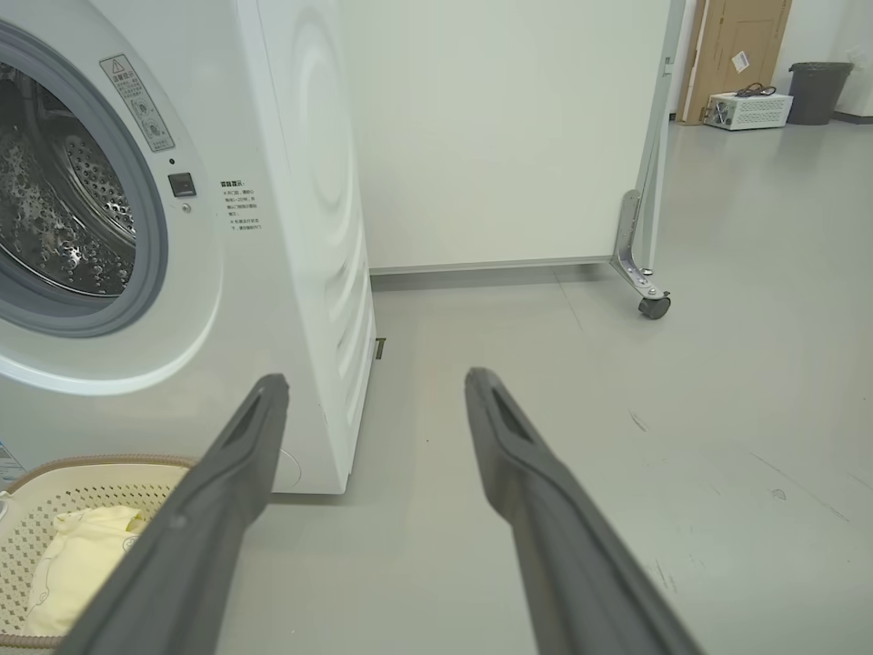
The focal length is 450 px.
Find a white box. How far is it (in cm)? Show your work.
Pixel: (747, 109)
Edges: (706, 111), (789, 111)
Span in the image = 789 − 706 = 83 px
Physical span ≈ 43.8 cm
Depth = focal length × physical span / span in the image = 450 × 43.8 / 83 = 237.5 cm
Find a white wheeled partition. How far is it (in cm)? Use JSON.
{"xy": [644, 217], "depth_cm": 103.2}
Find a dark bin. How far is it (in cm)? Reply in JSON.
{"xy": [817, 91], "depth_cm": 225.4}
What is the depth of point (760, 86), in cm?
232.5
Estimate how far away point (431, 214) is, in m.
1.044
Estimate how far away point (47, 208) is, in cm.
59.3
